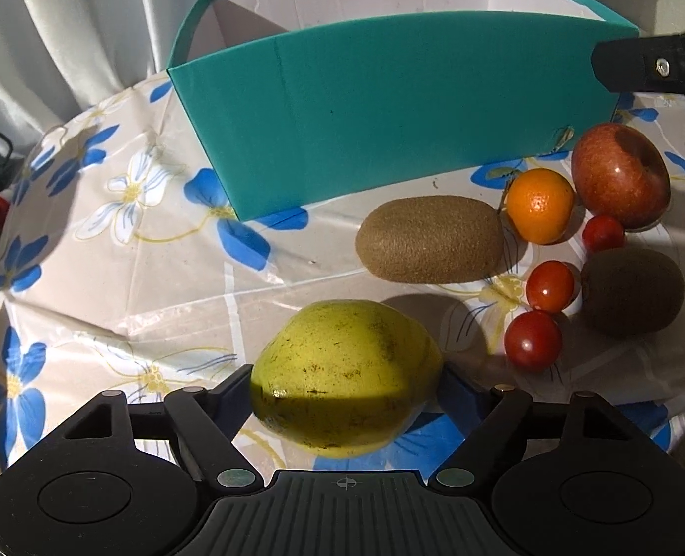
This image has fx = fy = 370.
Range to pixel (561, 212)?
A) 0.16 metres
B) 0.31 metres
A) 0.16 metres
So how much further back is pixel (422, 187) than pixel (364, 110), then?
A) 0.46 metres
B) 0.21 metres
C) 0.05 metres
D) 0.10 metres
C) 0.05 metres
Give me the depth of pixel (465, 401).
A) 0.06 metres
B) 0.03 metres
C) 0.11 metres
C) 0.11 metres
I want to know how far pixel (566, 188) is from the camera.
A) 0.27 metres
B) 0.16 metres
B) 0.16 metres
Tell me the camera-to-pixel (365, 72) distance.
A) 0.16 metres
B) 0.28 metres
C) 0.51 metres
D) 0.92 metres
A) 0.16 metres
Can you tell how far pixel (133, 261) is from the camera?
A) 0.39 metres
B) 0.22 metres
B) 0.22 metres
